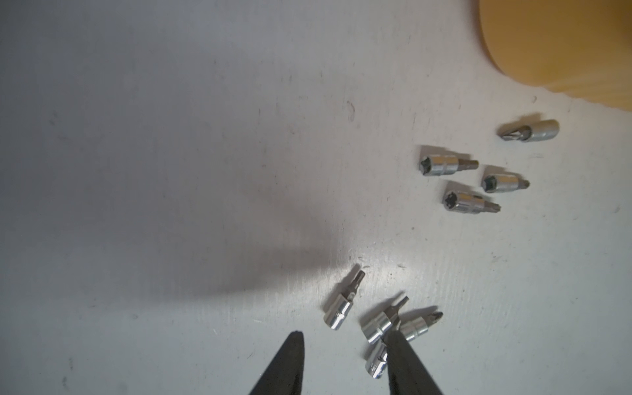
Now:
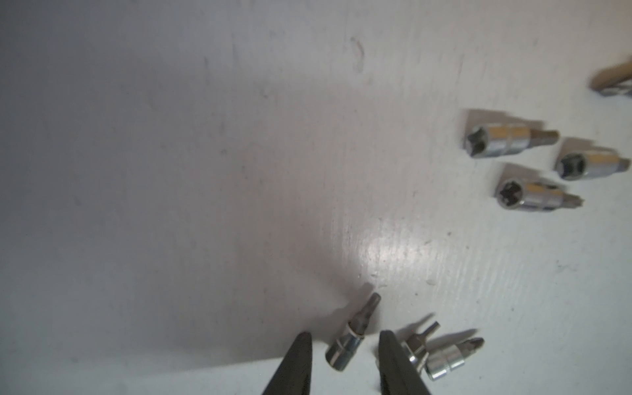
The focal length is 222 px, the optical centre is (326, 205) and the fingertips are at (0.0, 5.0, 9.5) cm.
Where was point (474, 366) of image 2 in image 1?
[438, 339]
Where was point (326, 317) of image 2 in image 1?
[325, 289]
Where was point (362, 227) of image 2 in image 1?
[352, 221]
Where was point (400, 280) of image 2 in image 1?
[379, 262]
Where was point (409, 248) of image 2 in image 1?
[385, 238]
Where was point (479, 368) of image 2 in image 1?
[442, 341]
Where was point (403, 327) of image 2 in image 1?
[382, 300]
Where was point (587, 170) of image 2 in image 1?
[498, 186]
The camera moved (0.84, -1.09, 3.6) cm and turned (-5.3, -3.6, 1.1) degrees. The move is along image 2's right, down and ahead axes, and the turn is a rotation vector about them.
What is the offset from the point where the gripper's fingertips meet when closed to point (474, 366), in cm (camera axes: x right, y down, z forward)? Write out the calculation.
Same point in image 1: (438, 339)
Lens distortion: small
Without the rotation = (438, 339) rotated by (5.3, 3.6, -1.1) degrees = (452, 314)
Shift in y = 314 - 366 = -52 px
Pixels from centre = 314 - 205 = 109 px
Depth = (focal length * move down - pixels from centre * move ahead) / shift = (222 * (-1.09) - 109 * 3.6) / (-52) = (-241.98 - 392.4) / (-52) = -634.38 / (-52) = 12.2 cm
Right of the camera: about 8.2 cm
Down from the camera: about 8.4 cm
Offset = (right, down, depth) - fingertips = (8.2, 8.4, 12.2) - (0.0, 5.0, 9.5) = (8.2, 3.4, 2.7) cm
Between the fingers? no
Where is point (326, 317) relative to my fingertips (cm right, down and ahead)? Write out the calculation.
Same point in image 1: (325, 289)
Lens distortion: small
Without the rotation = (325, 289) rotated by (5.3, 3.6, -1.1) degrees = (340, 266)
Shift in y = 266 - 317 = -51 px
Pixels from centre = 266 - 205 = 61 px
Depth = (focal length * move down - pixels from centre * move ahead) / shift = (222 * (-1.09) - 61 * 3.6) / (-51) = (-241.98 - 219.6) / (-51) = -461.58 / (-51) = 9.1 cm
Right of the camera: about 0.0 cm
Down from the camera: about 4.3 cm
Offset = (right, down, depth) - fingertips = (0.0, 4.3, 9.1) - (0.0, 5.0, 9.5) = (0.0, -0.7, -0.4) cm
Between the fingers? yes
